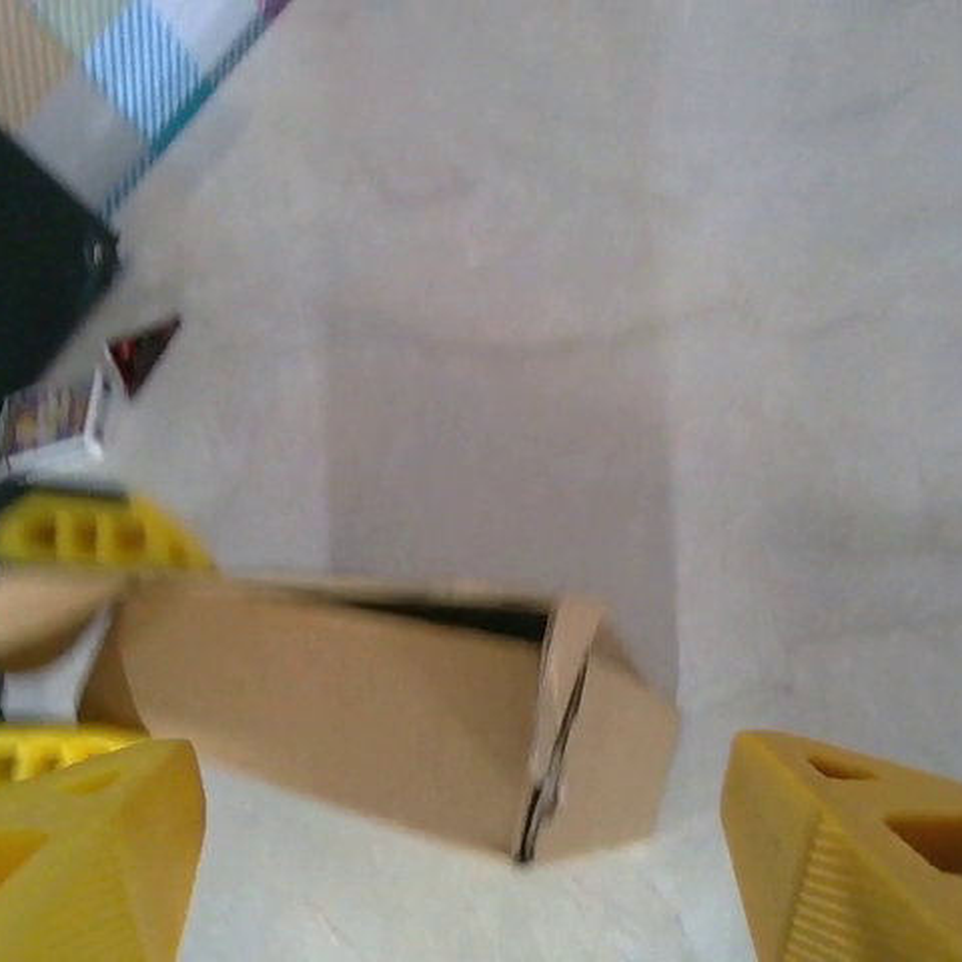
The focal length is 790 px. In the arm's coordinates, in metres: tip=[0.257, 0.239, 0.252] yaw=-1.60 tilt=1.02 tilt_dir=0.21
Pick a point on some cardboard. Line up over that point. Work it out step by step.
Cardboard: pixel (486, 720)
Where the gripper would land: (696, 877)
Gap right in the image: about -0.026 m
Gap up in the image: about 0.026 m
Image right, in the arm's axes = (cos(yaw), sin(yaw)) = (cos(-1.60), sin(-1.60)) = (-0.029, -1.000)
Image up, in the arm's axes = (-sin(yaw), cos(yaw)) = (1.000, -0.029)
Move = gap right * image right + gap up * image up = -0.026 * (-0.029, -1.000) + 0.026 * (1.000, -0.029) = (0.027, 0.025) m
New position = tip + move = (0.257, 0.239) + (0.027, 0.025) = (0.284, 0.264) m
Distance to move = sqrt(0.027^2 + 0.025^2) = 0.037 m
Already lined up (within 0.02 m)? 0.037 >= 0.02, so no
